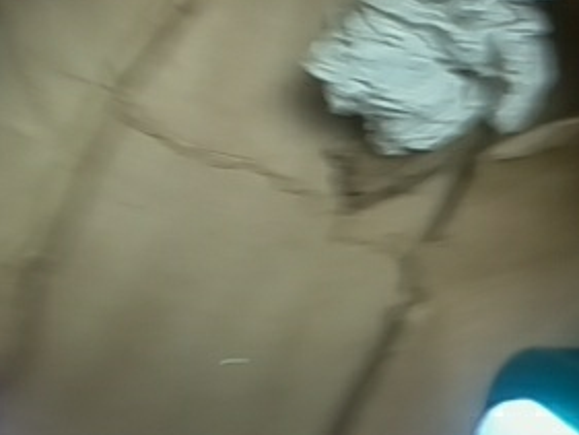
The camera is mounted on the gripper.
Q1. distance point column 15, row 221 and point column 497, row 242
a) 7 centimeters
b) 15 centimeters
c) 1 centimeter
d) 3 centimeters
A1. b

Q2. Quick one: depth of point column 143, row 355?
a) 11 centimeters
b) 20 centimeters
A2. b

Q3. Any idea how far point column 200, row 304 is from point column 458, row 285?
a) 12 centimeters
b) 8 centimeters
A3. b

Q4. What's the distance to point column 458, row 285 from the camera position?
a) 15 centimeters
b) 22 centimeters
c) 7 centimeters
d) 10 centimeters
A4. b

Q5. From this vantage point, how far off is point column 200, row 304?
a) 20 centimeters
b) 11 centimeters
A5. a

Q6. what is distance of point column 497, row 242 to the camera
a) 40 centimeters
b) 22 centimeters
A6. b

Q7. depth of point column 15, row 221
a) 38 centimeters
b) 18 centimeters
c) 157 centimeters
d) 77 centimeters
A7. b

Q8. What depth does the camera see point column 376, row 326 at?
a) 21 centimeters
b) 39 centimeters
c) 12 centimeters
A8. a

